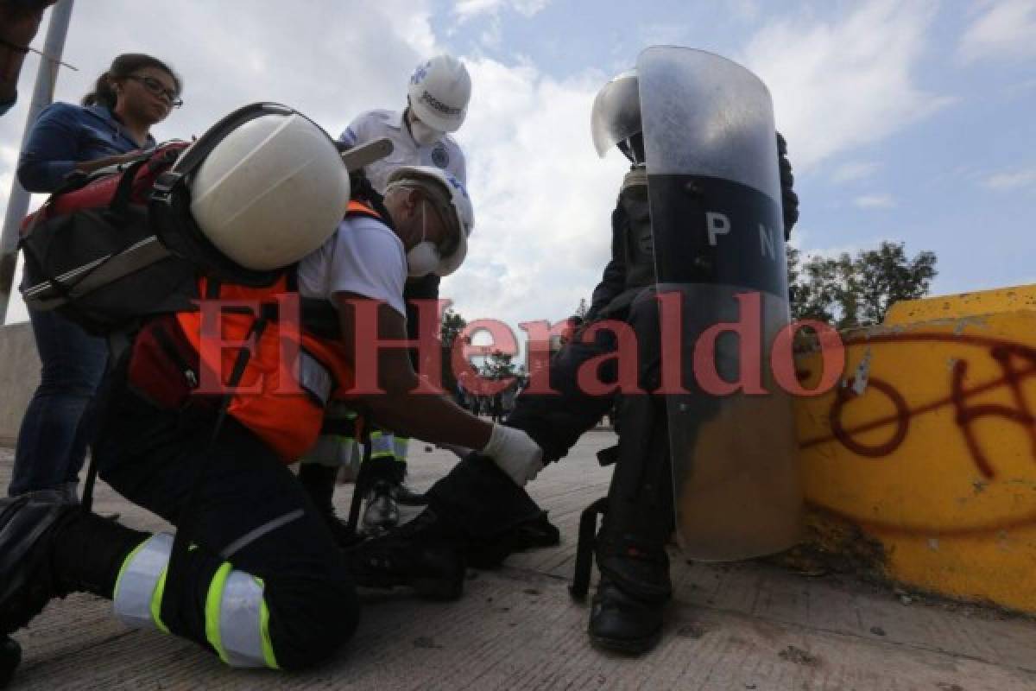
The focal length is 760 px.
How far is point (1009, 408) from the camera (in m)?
1.43
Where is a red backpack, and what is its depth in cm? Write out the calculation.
Position in the image: (129, 238)
Edges: (29, 305), (290, 110)
Apparent span = √((290 - 29)² + (305 - 110)²) = 326 px
Real span ≈ 54.6 cm
Depth = focal length · real span / apparent span = 760 · 54.6 / 326 = 127.3 cm
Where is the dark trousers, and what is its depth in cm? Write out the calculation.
Position in the image: (231, 523)
Edges: (110, 391), (341, 643)
Apparent span = √((341 - 110)² + (643 - 391)²) = 342 px
Real span ≈ 54.4 cm
Depth = focal length · real span / apparent span = 760 · 54.4 / 342 = 120.9 cm
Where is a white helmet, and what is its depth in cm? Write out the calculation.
Position in the image: (270, 192)
Edges: (211, 242), (331, 140)
Apparent span = √((331 - 211)² + (242 - 140)²) = 157 px
Real span ≈ 23.7 cm
Depth = focal length · real span / apparent span = 760 · 23.7 / 157 = 114.7 cm
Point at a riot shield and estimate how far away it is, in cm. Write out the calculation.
Position in the image: (720, 291)
Edges: (699, 51), (745, 556)
Apparent span = √((745 - 699)² + (556 - 51)²) = 507 px
Real span ≈ 93.5 cm
Depth = focal length · real span / apparent span = 760 · 93.5 / 507 = 140.2 cm
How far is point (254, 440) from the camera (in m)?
1.29
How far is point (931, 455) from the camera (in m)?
1.51
